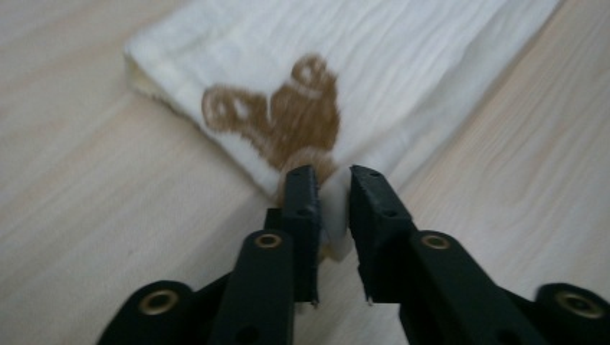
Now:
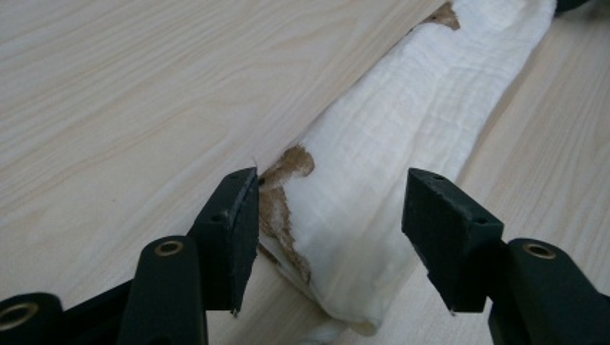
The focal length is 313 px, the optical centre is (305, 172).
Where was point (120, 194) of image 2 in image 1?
[85, 97]
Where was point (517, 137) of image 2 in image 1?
[511, 58]
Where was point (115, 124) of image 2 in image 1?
[82, 29]
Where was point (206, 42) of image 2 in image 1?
out of view
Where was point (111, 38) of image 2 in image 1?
out of view
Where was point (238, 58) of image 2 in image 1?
out of view
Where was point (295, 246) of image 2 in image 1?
moved
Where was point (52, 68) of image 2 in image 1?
out of view
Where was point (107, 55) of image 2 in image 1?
out of view
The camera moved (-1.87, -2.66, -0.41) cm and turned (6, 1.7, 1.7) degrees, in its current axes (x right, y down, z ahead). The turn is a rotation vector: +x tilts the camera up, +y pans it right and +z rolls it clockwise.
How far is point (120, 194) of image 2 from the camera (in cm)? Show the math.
In image 1: (85, 97)
Lens distortion: small
Corrected for the turn = (85, 97) rotated by (-6, -1.7, -1.7) degrees = (73, 136)
Parallax in y = 136 - 194 = -58 px
Pixels from centre = 136 - 172 = -36 px
Depth = (focal length · move down - pixels from centre · move ahead) / parallax = (313 · (-2.66) - (-36) · (-0.41)) / (-58) = (-832.58 - 14.76) / (-58) = -847.34 / (-58) = 14.6 cm
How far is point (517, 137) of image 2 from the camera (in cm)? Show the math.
In image 1: (511, 58)
Lens distortion: small
Corrected for the turn = (511, 58) rotated by (-6, -1.7, -1.7) degrees = (489, 90)
Parallax in y = 90 - 137 = -47 px
Pixels from centre = 90 - 172 = -82 px
Depth = (focal length · move down - pixels from centre · move ahead) / parallax = (313 · (-2.66) - (-82) · (-0.41)) / (-47) = (-832.58 - 33.62) / (-47) = -866.2 / (-47) = 18.4 cm
